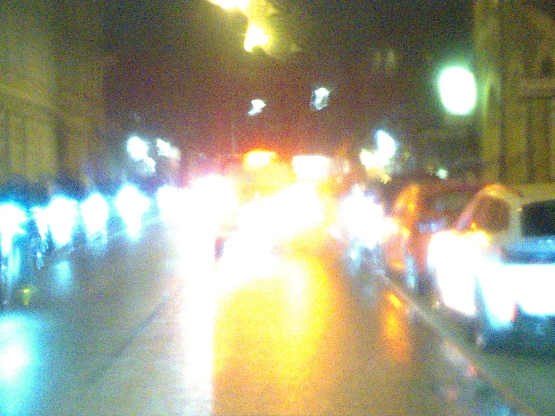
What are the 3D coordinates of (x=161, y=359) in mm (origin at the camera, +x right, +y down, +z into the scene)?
(-1035, 1341, 10602)

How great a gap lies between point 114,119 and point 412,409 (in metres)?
56.5

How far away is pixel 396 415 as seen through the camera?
26.7 feet

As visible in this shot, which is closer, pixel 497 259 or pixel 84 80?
pixel 497 259

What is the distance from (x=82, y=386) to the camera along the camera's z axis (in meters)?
9.06

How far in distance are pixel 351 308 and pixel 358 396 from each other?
5501 mm

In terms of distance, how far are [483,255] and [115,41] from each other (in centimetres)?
5569

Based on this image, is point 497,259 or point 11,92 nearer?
point 497,259

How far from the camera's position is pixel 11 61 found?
4113cm

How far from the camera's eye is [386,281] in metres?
18.2

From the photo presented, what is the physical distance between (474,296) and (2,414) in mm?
5223

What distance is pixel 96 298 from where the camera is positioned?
51.4 feet

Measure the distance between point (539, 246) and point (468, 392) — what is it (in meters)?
1.70

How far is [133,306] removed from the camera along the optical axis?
49.3 ft

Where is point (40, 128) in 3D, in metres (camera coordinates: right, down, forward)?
(-9.16, -3.05, 45.94)

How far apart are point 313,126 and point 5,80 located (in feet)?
126

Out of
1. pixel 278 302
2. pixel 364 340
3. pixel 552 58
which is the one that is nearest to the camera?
pixel 364 340

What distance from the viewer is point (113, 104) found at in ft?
209

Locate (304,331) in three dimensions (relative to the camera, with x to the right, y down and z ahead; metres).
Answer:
(0.29, 1.32, 12.77)

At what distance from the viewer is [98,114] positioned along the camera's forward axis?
59139mm

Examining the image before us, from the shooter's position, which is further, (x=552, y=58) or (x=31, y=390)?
(x=552, y=58)

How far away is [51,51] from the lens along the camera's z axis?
48.3 m

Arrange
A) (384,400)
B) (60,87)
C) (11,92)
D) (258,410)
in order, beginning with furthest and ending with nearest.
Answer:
1. (60,87)
2. (11,92)
3. (384,400)
4. (258,410)
